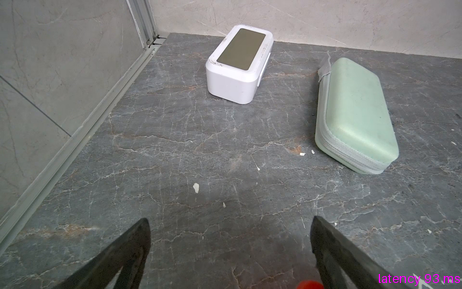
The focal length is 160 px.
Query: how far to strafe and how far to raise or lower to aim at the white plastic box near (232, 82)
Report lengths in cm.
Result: right by 0.5; up by 5.2
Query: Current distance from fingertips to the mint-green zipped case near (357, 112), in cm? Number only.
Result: 17.5
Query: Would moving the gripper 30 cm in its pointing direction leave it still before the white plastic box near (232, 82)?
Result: no
